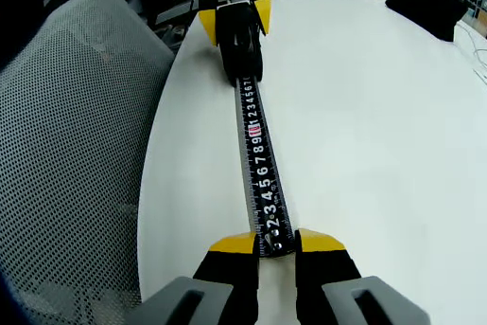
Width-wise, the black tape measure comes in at 2.5 cm.
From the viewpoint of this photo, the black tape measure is 13.0 cm away.
